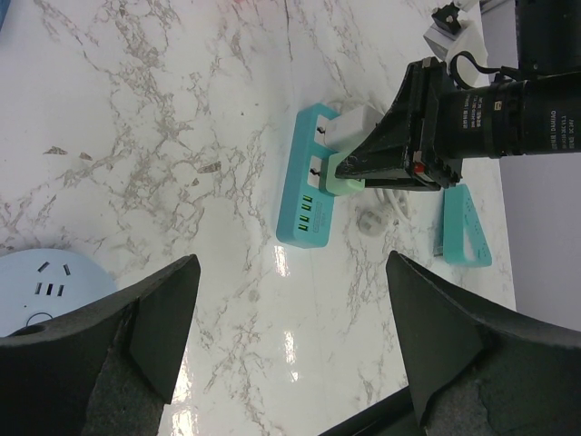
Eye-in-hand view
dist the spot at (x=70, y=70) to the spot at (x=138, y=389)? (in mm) 286 millimetres
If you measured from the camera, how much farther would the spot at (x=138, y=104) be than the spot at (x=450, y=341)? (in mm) 222 millimetres
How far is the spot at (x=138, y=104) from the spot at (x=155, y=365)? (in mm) 270 millimetres
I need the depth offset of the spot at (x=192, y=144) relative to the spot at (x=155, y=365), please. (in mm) 234 millimetres
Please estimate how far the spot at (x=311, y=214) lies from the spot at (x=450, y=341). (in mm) 292 millimetres
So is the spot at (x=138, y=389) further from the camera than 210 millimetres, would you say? no
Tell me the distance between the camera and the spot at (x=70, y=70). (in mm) 281 millimetres
